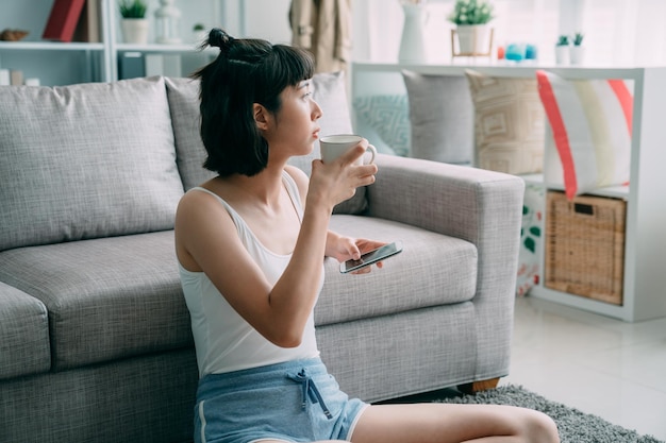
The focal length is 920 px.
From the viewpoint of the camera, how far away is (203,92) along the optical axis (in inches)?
64.6

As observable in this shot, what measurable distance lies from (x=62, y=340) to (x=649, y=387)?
1.62 m

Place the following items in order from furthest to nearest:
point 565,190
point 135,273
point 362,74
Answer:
point 362,74, point 565,190, point 135,273

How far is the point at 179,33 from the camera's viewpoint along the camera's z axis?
16.4 ft

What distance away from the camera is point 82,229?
7.68ft

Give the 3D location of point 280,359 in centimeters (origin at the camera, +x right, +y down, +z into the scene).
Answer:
(-10, 25, 167)

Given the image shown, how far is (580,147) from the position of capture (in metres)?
3.27

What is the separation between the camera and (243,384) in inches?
64.5

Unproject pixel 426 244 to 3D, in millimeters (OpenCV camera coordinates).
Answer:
(238, 60, 2346)

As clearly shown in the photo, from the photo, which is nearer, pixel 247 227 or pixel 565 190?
pixel 247 227

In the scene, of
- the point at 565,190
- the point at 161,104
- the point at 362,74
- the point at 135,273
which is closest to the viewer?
the point at 135,273

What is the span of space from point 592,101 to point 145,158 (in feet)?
5.46

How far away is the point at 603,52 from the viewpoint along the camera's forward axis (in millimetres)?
3807

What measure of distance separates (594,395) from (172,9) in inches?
123

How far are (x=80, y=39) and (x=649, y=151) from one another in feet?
9.09

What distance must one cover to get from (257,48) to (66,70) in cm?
327

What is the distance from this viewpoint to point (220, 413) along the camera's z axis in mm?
1618

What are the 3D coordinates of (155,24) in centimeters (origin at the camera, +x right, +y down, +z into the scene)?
(-92, -102, 477)

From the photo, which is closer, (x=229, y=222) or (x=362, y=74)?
(x=229, y=222)

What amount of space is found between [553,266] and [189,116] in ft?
5.24

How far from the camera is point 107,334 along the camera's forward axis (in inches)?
74.2

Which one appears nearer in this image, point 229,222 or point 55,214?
point 229,222

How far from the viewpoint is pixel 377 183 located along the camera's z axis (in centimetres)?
276
